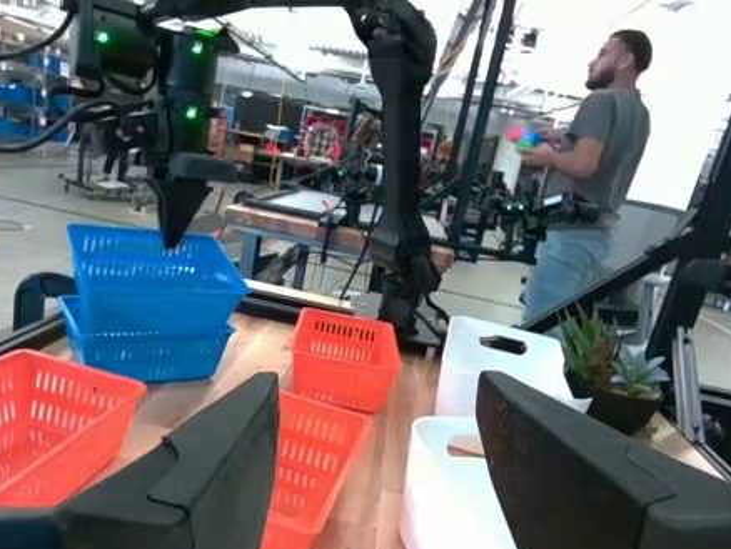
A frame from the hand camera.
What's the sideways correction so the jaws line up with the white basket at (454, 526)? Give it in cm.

Roughly 5.4 centimeters to the right.

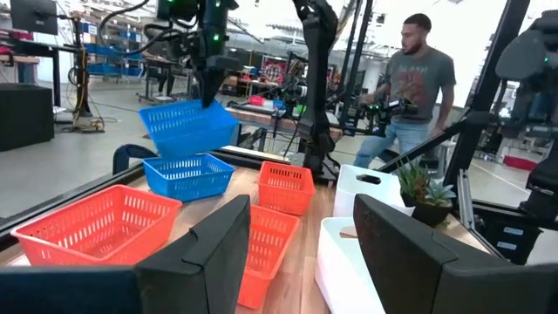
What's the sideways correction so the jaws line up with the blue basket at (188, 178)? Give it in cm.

Roughly 17.8 centimeters to the left.

